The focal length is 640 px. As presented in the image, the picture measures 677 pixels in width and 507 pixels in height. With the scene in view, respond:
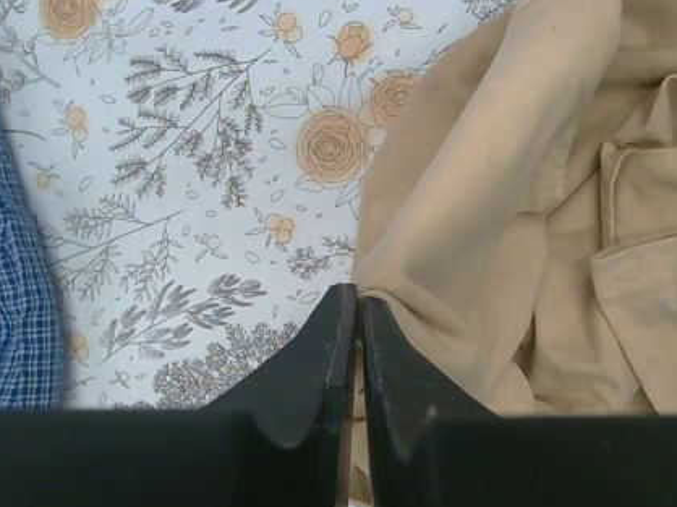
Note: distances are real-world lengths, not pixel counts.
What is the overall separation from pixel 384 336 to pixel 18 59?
14.18 inches

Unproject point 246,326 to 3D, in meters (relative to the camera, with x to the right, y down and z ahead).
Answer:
(-0.050, 0.039, 0.351)

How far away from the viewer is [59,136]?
0.38 meters

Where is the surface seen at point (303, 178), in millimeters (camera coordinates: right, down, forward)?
(-18, -40, 338)

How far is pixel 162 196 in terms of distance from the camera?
360 millimetres

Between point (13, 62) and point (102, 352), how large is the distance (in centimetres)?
18.1

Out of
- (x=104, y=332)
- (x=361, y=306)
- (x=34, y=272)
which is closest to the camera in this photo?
(x=361, y=306)

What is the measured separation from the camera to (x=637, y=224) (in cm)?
26.0

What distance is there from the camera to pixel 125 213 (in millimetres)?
367

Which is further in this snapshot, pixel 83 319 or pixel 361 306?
pixel 83 319

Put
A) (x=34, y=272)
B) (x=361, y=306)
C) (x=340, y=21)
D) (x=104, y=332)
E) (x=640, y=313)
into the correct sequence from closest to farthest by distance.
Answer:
1. (x=361, y=306)
2. (x=640, y=313)
3. (x=340, y=21)
4. (x=34, y=272)
5. (x=104, y=332)

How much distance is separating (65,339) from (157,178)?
11.2 centimetres

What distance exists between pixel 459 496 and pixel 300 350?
74mm

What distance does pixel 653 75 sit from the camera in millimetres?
258

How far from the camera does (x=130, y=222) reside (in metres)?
0.37

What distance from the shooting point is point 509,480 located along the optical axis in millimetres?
31

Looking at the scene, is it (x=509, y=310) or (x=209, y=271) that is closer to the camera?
(x=509, y=310)

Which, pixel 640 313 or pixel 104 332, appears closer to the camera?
pixel 640 313

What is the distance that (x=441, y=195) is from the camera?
7.06 inches

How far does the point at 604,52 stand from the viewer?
0.696ft

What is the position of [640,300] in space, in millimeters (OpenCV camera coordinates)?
(124, 19, 256)

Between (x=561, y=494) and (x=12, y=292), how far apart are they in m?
0.38

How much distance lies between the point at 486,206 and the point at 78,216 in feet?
0.90
